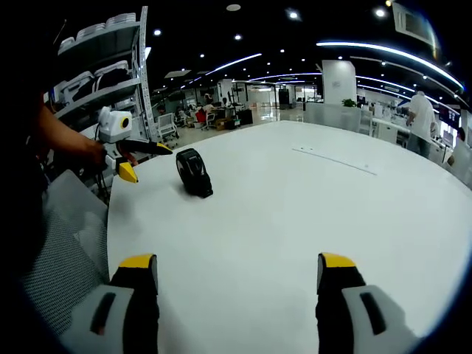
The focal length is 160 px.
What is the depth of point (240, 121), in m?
4.418
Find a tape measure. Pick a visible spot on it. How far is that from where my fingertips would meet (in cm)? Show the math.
Where the fingertips would meet: pixel (243, 252), depth ~ 12.5 cm
Tape measure: pixel (195, 173), depth ~ 30.0 cm
Ahead = object depth - fingertip depth = 30.0 - 12.5 = 17.5 cm
Right of the fingertips ~ -9.1 cm
Down from the fingertips ~ -7.8 cm
Distance = sqrt(ahead**2 + right**2 + down**2) = sqrt(17.5**2 + (-9.1)**2 + (-7.8)**2) = 21.2 cm
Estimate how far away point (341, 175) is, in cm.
32.4
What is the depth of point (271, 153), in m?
0.488
